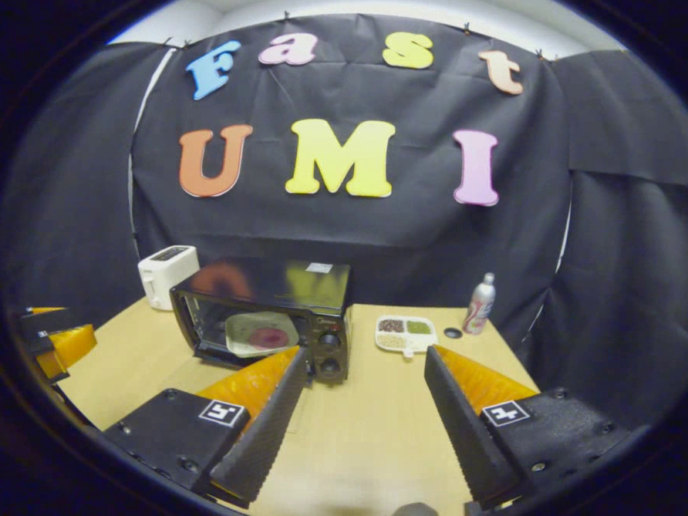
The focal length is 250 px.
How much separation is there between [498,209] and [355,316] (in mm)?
624

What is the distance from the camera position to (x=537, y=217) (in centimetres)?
67.4

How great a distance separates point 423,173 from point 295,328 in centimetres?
62.9

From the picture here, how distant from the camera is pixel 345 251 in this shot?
2.641ft

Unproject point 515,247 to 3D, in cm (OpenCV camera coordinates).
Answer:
(60.9, -4.0, 72.0)

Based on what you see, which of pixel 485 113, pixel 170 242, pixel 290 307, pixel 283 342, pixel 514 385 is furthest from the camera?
pixel 170 242

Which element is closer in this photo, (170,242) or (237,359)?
(237,359)

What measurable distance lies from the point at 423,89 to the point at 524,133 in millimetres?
412

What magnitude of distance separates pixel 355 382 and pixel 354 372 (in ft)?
0.112

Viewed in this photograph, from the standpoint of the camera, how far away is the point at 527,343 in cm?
79.2

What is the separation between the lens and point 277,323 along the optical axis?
0.521 metres

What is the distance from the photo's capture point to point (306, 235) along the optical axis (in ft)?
2.634

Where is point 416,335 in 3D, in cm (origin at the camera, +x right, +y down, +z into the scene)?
(19.2, 23.7, 60.6)

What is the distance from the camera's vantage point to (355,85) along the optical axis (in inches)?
25.49

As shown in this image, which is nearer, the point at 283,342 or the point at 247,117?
the point at 283,342

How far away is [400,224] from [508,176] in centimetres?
44.0

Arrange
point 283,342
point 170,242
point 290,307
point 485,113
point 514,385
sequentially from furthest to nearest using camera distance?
point 170,242 → point 485,113 → point 283,342 → point 290,307 → point 514,385

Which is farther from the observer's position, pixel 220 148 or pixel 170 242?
pixel 170 242

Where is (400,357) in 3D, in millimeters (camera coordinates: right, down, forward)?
(134, 275, 540)

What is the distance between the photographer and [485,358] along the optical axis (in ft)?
1.678

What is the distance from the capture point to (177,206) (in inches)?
31.55

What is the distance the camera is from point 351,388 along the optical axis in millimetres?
445

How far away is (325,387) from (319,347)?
13.8 cm
